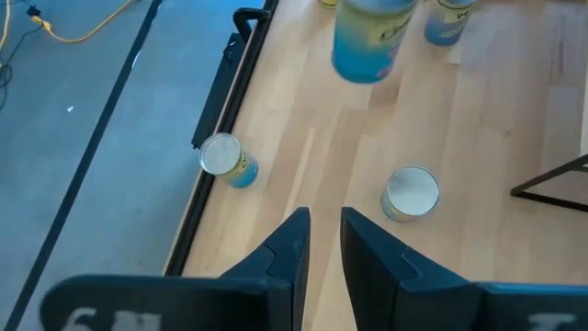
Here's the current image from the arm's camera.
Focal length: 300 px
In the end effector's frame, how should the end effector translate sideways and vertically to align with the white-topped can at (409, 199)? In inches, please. 5.5in to the right, 4.6in down
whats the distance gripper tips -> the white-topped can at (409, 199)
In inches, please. approx. 12.6in
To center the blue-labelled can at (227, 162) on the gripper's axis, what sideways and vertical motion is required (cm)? 11.7cm to the left, 9.0cm down
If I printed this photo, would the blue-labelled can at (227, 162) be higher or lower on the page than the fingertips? higher
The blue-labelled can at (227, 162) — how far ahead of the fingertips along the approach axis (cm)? approx. 33.4cm
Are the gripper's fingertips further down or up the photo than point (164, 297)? up
